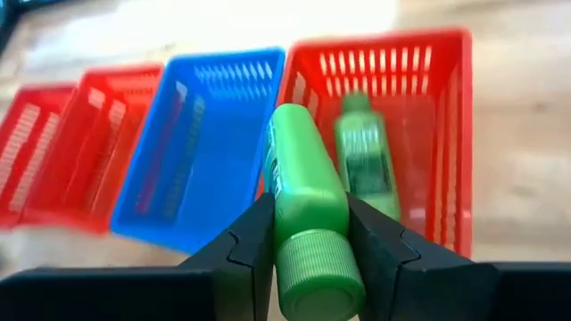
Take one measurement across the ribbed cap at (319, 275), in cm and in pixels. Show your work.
Physical size ≈ 2.1 cm
Opposite edges: (278, 279), (358, 272)
Apparent size = √((358 - 278)² + (279 - 272)²) = 80 px
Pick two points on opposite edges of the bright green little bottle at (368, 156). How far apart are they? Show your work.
Physical size ≈ 3.4 cm
Opposite edges: (338, 163), (389, 153)
Apparent size = √((389 - 338)² + (163 - 153)²) = 52 px
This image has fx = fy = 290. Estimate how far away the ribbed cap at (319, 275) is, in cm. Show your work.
Distance from the camera = focal length · physical size / apparent size = 290 · 2.1 / 80 = 7.6 cm
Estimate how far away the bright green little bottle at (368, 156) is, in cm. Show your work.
Distance from the camera = focal length · physical size / apparent size = 290 · 3.4 / 52 = 19.0 cm
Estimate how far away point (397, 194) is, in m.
0.18
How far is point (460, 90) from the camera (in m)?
0.16
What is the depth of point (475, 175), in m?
0.19
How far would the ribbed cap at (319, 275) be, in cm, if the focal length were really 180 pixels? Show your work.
Distance from the camera = focal length · physical size / apparent size = 180 · 2.1 / 80 = 4.7 cm
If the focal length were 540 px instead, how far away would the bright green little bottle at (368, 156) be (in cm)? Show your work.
Distance from the camera = focal length · physical size / apparent size = 540 · 3.4 / 52 = 35.3 cm
